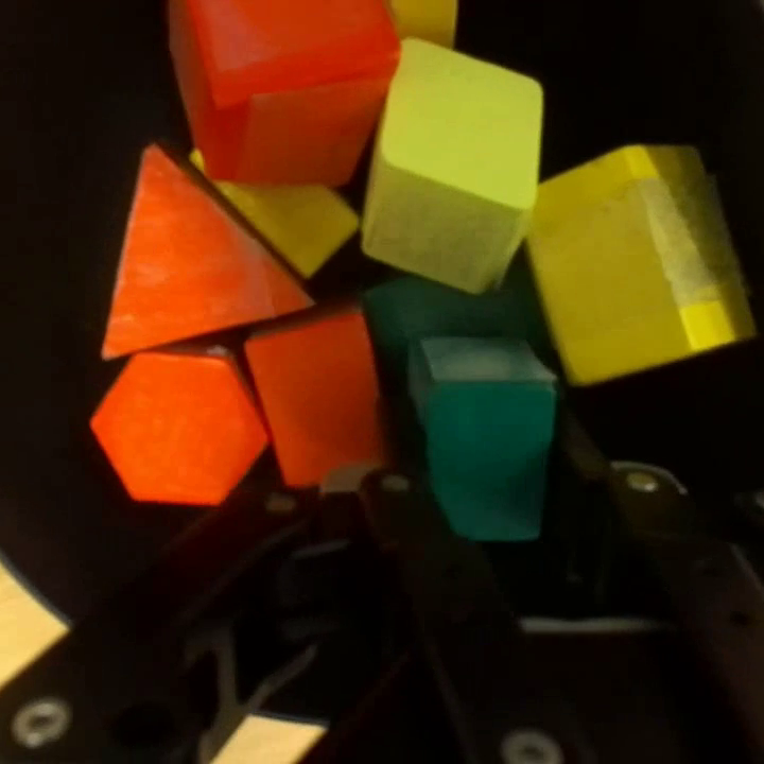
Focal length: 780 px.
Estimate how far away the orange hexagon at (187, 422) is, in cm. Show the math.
Actual size ≈ 3.6 cm
Edges: (110, 462), (248, 391)
Size in pixels = √((248 - 110)² + (462 - 391)²) = 155 px
Distance = focal length × actual size / size in pixels = 780 × 3.6 / 155 = 18.1 cm
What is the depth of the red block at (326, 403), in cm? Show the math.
Actual size ≈ 2.5 cm
Edges: (268, 422), (378, 387)
Size in pixels = √((378 - 268)² + (422 - 387)²) = 115 px
Distance = focal length × actual size / size in pixels = 780 × 2.5 / 115 = 17.0 cm
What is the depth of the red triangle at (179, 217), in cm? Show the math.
Actual size ≈ 3.9 cm
Edges: (161, 146), (209, 333)
Size in pixels = √((209 - 161)² + (333 - 146)²) = 193 px
Distance = focal length × actual size / size in pixels = 780 × 3.9 / 193 = 15.8 cm
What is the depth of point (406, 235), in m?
0.152
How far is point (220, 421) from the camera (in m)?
0.172
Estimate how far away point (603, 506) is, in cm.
12.5
